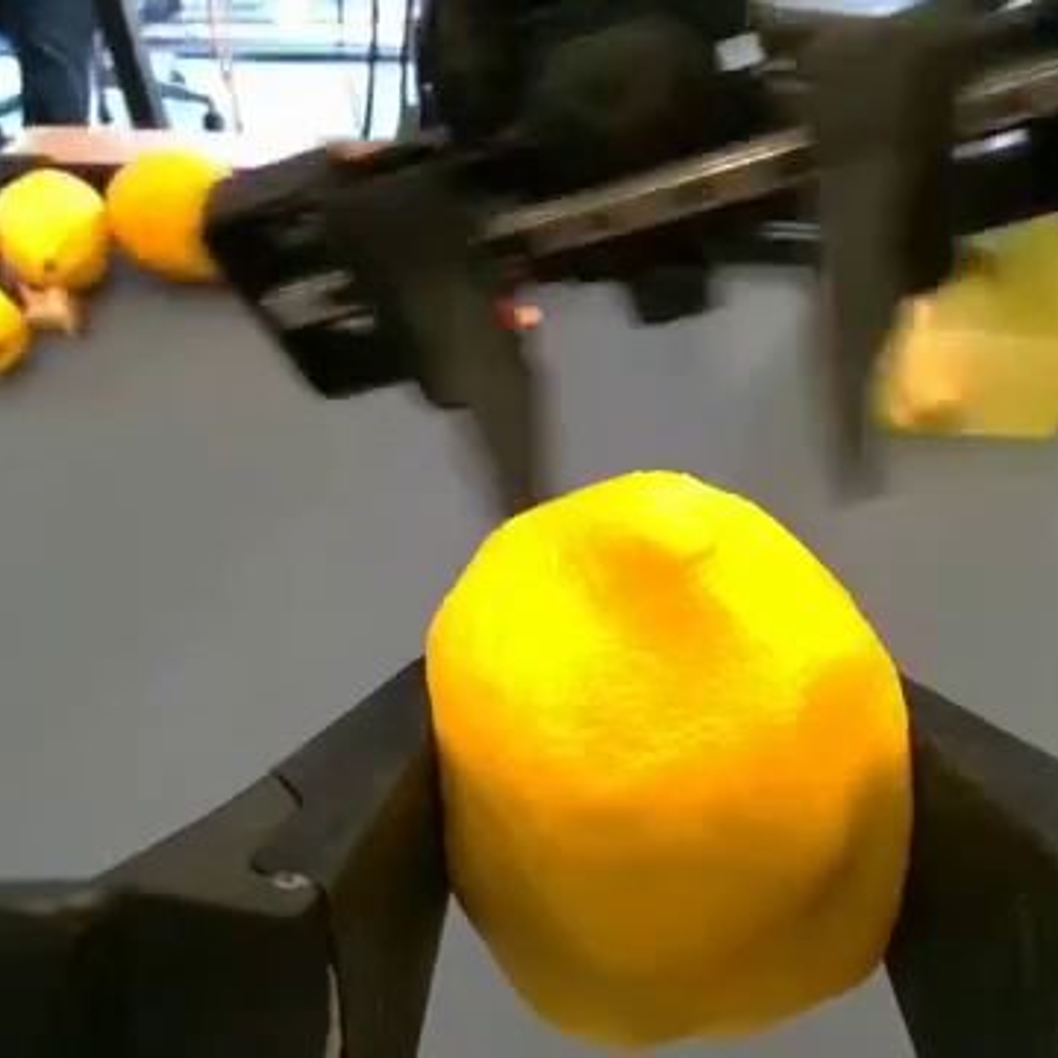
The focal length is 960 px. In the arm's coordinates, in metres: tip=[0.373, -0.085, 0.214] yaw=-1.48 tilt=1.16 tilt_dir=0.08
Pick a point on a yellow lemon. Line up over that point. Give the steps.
Yellow lemon: at (668, 747)
Spot straight below the gripper: (657, 705)
Offset right in the picture: about -0.002 m
Offset up in the picture: about -0.021 m
Picture right, in the arm's axes = (cos(yaw), sin(yaw)) = (cos(-1.48), sin(-1.48)) = (0.091, -0.996)
Picture up, in the arm's axes = (-sin(yaw), cos(yaw)) = (0.996, 0.091)
Move = offset right * picture right + offset up * picture up = -0.002 * (0.091, -0.996) + (-0.021) * (0.996, 0.091) = (-0.021, 0.000) m
New position = tip + move = (0.373, -0.085) + (-0.021, 0.000) = (0.352, -0.085) m
Distance to move = sqrt((-0.021)^2 + 0.000^2) = 0.021 m
Already lined up (within 0.02 m)? 0.021 >= 0.02, so no
